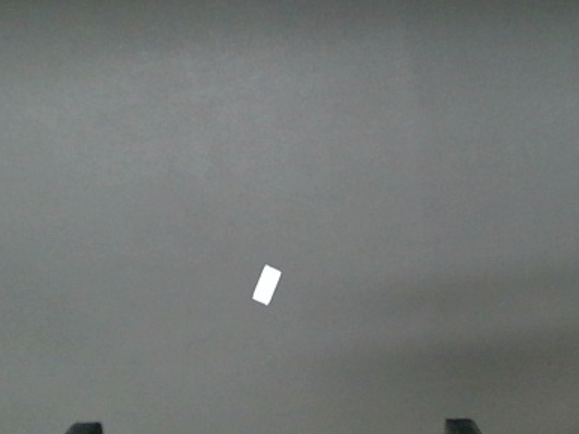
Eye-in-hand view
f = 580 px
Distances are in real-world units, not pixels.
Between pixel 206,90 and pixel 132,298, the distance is 8.4 inches.
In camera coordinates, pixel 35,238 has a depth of 22.9 inches.
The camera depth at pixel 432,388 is 22.3 inches.
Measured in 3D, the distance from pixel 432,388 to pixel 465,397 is 1.3 inches.
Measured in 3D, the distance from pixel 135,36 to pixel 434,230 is 13.2 inches.
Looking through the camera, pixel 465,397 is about 22.3 inches away.
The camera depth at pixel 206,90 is 21.9 inches.
